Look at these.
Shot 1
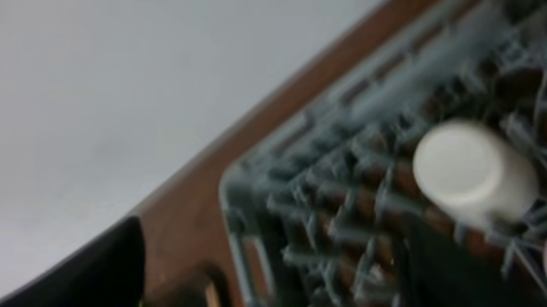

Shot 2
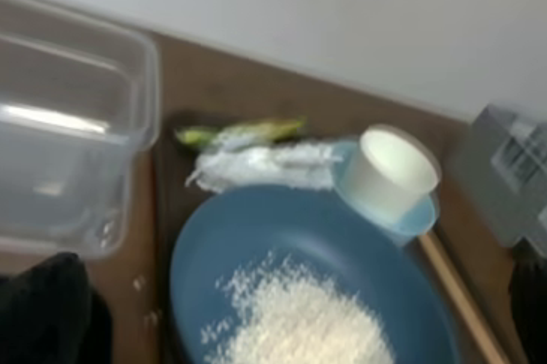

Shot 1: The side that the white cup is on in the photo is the right.
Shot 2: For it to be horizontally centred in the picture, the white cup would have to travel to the left.
